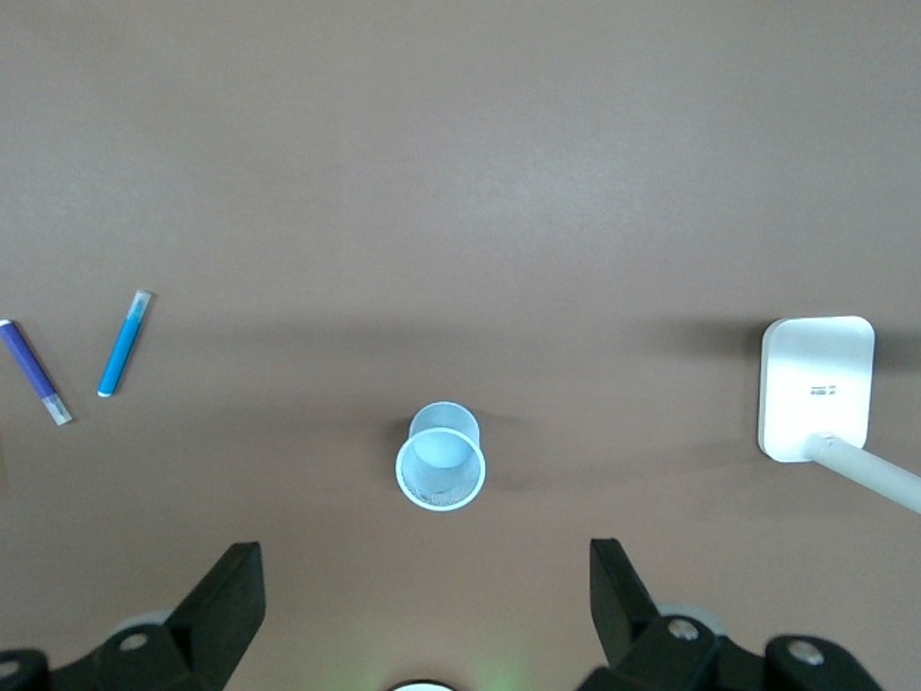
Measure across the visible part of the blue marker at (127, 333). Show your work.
Real span ≈ 13.1 cm
Opposite edges: (104, 396), (144, 291)
Apparent span = √((144 - 104)² + (396 - 291)²) = 112 px
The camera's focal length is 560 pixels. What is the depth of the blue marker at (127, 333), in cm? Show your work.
Depth = focal length · real span / apparent span = 560 · 13.1 / 112 = 65.5 cm
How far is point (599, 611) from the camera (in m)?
0.14
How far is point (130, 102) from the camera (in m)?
0.59
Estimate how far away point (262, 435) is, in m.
0.65
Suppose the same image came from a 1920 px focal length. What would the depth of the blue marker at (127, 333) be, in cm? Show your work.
Depth = focal length · real span / apparent span = 1920 · 13.1 / 112 = 224.6 cm
